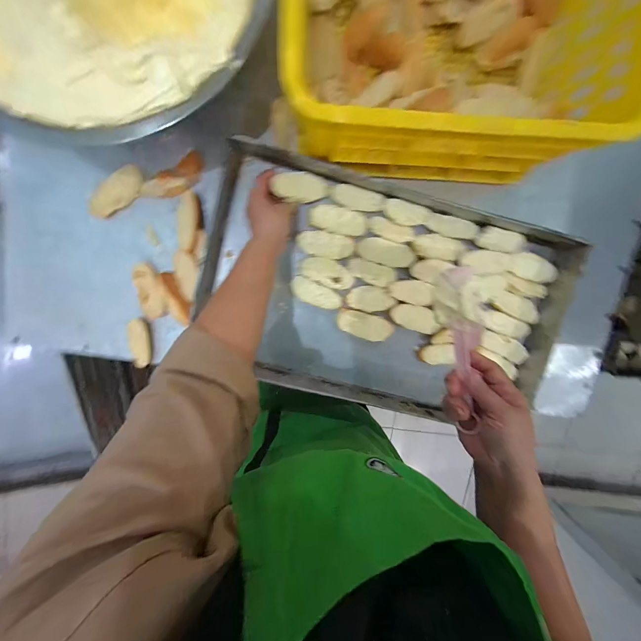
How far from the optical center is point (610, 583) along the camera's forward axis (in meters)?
0.803

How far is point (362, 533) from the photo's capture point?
0.568ft

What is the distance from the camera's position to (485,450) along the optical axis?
313 mm

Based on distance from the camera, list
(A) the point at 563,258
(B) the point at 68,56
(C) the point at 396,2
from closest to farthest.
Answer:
(B) the point at 68,56 < (C) the point at 396,2 < (A) the point at 563,258

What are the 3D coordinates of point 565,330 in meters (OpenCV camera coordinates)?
(0.551, 0.022, 0.643)

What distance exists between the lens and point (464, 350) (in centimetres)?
32.8

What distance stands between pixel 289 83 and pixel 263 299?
23.2 centimetres

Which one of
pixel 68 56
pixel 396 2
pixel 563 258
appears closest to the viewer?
pixel 68 56

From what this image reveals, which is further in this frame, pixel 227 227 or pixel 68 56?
pixel 227 227

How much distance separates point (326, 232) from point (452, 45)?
0.352 m

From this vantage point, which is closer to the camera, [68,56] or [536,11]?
[68,56]

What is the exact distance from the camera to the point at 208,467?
18.8cm

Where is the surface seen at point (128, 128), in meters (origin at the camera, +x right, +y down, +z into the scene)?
(-0.234, -0.233, 0.348)

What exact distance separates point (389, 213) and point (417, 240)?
0.068 metres

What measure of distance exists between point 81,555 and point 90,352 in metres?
0.510

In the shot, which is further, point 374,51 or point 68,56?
point 374,51

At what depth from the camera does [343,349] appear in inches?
21.54

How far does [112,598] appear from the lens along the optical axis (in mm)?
113

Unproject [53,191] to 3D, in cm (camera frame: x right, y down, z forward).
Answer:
(-44.7, -21.6, 47.9)

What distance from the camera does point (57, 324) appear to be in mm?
540

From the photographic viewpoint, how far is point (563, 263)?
0.522 meters

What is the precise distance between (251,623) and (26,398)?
0.990 meters

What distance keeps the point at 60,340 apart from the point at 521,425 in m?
0.755
